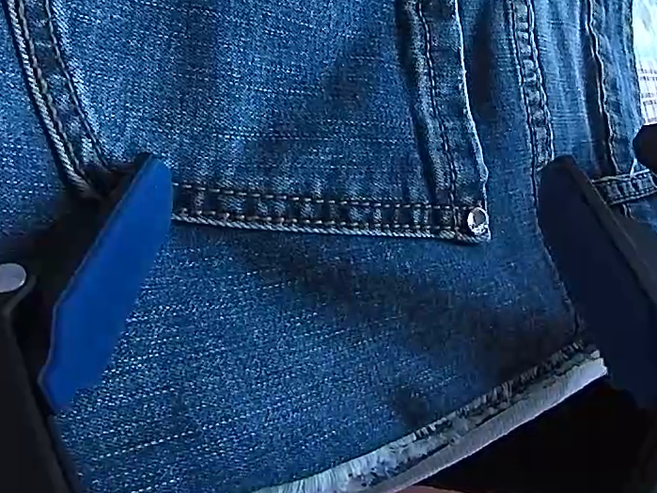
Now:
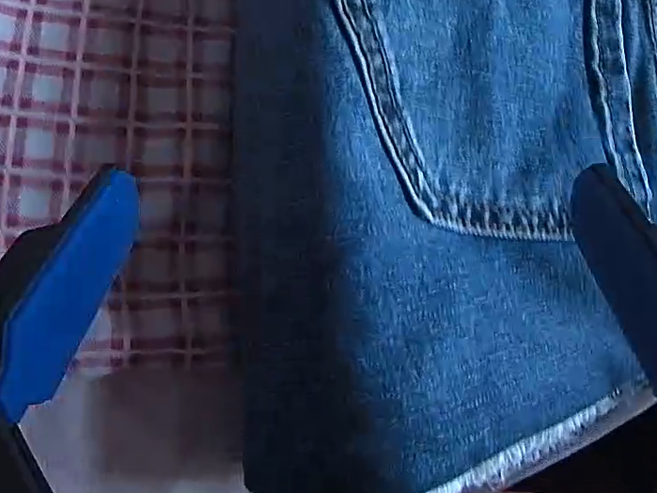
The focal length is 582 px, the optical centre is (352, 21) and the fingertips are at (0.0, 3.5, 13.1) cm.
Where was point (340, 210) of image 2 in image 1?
out of view
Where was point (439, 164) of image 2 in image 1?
[126, 130]
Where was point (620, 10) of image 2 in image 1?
out of view
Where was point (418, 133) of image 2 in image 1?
[94, 89]
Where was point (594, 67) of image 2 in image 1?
[407, 9]
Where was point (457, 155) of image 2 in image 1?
[158, 119]
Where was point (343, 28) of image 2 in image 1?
out of view
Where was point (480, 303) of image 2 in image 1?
[176, 313]
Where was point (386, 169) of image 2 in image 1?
[32, 135]
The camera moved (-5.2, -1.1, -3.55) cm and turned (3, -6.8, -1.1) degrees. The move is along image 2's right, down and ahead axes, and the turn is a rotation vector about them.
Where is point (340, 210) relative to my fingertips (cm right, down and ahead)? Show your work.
Same point in image 1: out of view, so can't triangulate
Depth by eye: about 11.5 cm
Right of the camera: about -0.2 cm
Down from the camera: about 3.9 cm
Offset = (right, down, depth) - fingertips = (-0.2, 3.9, 11.5) - (0.0, 3.5, 13.1) = (-0.2, 0.4, -1.6) cm
Would closing now pinch that exact spot? yes
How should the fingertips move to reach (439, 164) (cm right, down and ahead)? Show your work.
Same point in image 1: (126, 130)
Lens distortion: large, but it has little effect on this depth
Without the rotation = (126, 130) rotated by (-3, 6.8, 1.1) degrees = (198, 154)
Disparity in x = 198 - 439 = -241 px
Pixels from centre = 198 - 352 = -154 px
Depth = (focal length * move right - pixels from centre * move ahead) / disparity = (582 * (-5.2) - (-154) * (-3.55)) / (-241) = (-3026.4 - 546.7) / (-241) = -3573.1 / (-241) = 14.8 cm
Right of the camera: about 2.3 cm
Down from the camera: about 3.8 cm
Offset = (right, down, depth) - fingertips = (2.3, 3.8, 14.8) - (0.0, 3.5, 13.1) = (2.3, 0.3, 1.7) cm
Would closing now pinch that exact spot? no
